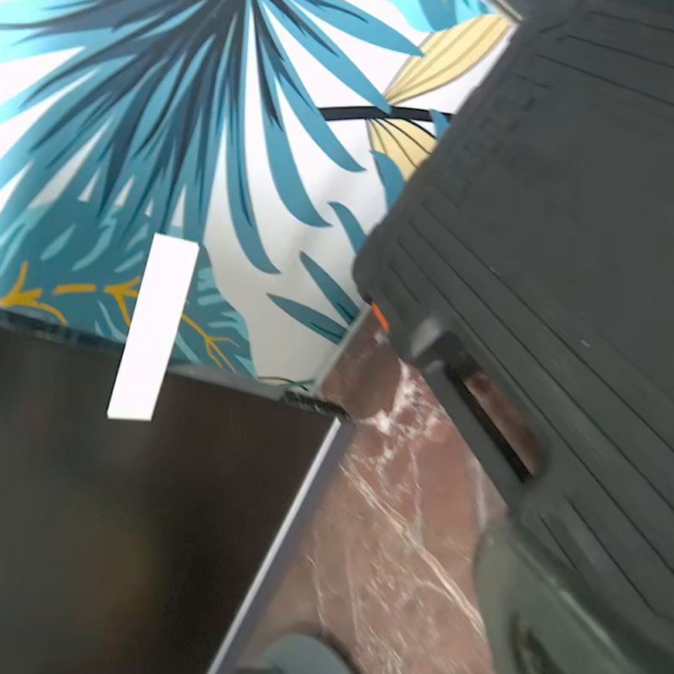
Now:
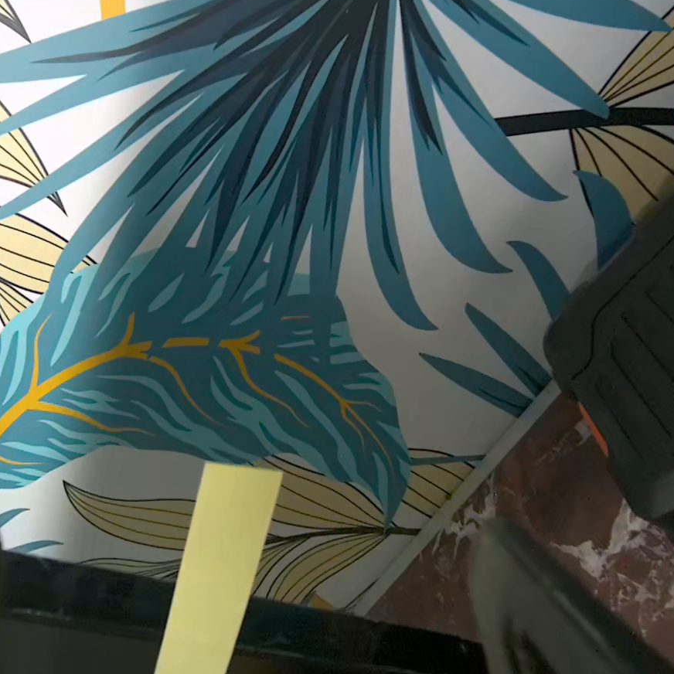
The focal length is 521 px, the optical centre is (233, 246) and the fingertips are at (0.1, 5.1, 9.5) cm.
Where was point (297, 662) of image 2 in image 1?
[203, 388]
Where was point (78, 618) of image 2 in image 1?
[72, 351]
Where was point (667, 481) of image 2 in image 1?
[418, 331]
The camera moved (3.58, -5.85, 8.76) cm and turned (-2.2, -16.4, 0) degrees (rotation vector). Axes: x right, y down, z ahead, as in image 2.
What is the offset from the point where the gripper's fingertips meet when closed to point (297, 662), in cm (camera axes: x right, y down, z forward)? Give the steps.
Same point in image 1: (203, 388)
Lens distortion: small
Corrected for the turn = (203, 388) rotated by (2.2, 16.4, 0) degrees = (354, 370)
Disparity in y = 370 - 662 = -292 px
Pixels from centre = 370 - 246 = 124 px
Depth = (focal length * move down - pixels from centre * move ahead) / disparity = (521 * (-5.85) - 124 * 8.76) / (-292) = (-3047.85 - 1086.24) / (-292) = -4134.09 / (-292) = 14.2 cm
Right of the camera ≈ 1.7 cm
Down from the camera ≈ 10.6 cm
From the fingertips = (right, down, depth) - fingertips = (1.7, 10.6, 14.2) - (0.1, 5.1, 9.5) = (1.6, 5.5, 4.7) cm
Between the fingers? no
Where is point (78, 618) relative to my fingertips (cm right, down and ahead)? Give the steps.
Same point in image 1: (72, 351)
Lens distortion: small
Corrected for the turn = (72, 351) rotated by (2.2, 16.4, 0) degrees = (227, 326)
Disparity in y = 326 - 618 = -292 px
Pixels from centre = 326 - 246 = 80 px
Depth = (focal length * move down - pixels from centre * move ahead) / disparity = (521 * (-5.85) - 80 * 8.76) / (-292) = (-3047.85 - 700.8) / (-292) = -3748.65 / (-292) = 12.8 cm
Right of the camera ≈ -3.8 cm
Down from the camera ≈ 8.5 cm
From the fingertips = (right, down, depth) - fingertips = (-3.8, 8.5, 12.8) - (0.1, 5.1, 9.5) = (-3.9, 3.4, 3.3) cm
Between the fingers? no
